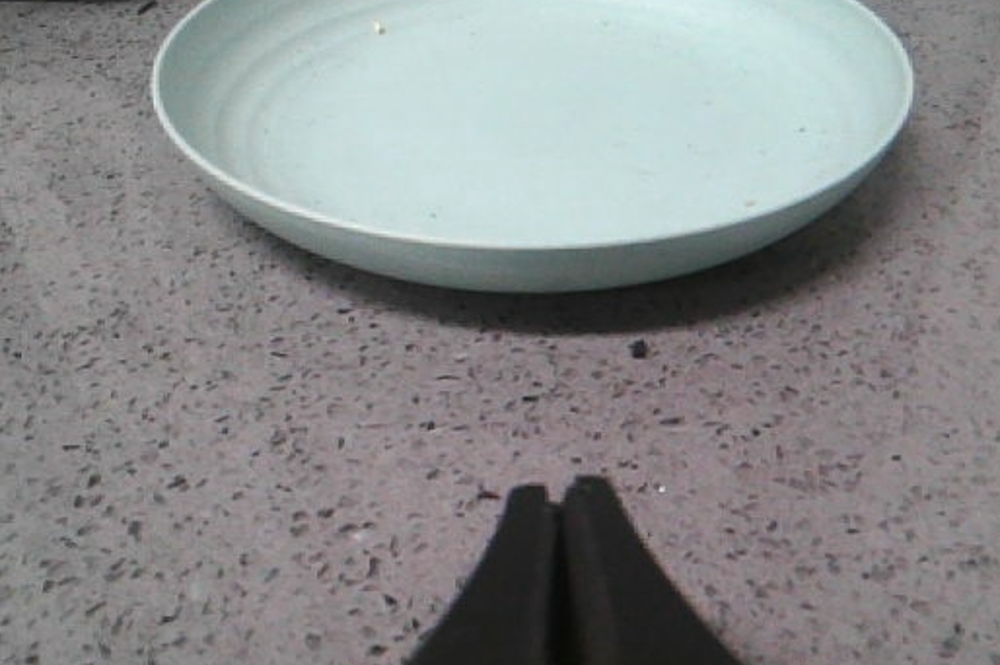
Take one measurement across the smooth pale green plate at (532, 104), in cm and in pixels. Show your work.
Physical span ≈ 18.4 cm
Opposite edges: (154, 108), (911, 108)
Apparent span = 911 − 154 = 757 px
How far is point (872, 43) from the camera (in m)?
0.28
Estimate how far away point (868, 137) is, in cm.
24.6
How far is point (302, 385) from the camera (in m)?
0.20
